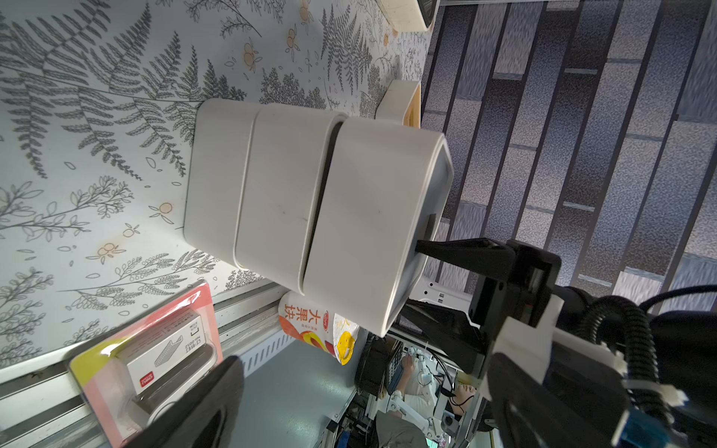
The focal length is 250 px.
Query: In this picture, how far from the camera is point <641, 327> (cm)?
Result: It's 13.7 cm away.
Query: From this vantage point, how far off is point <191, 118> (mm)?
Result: Depth: 196 mm.
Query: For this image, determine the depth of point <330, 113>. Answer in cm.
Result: 16.4 cm or so.
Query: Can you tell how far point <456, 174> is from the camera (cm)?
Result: Close to 79.2 cm.
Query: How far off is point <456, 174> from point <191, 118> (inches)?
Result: Roughly 29.0 in in a straight line.
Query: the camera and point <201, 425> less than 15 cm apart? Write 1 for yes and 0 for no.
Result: 1
